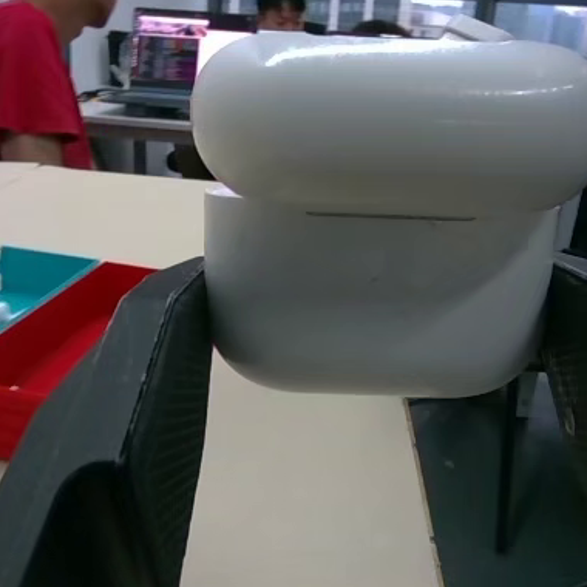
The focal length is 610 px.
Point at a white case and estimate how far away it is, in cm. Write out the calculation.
Position in the image: (399, 227)
Endpoints: (393, 394), (404, 40)
Size in pixels = √((404 − 393)² + (394 − 40)²) = 354 px
True size ≈ 5.0 cm
Distance = focal length × true size / size in pixels = 610 × 5.0 / 354 = 8.6 cm
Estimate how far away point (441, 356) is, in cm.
8.8
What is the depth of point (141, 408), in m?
0.062
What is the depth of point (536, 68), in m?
0.073
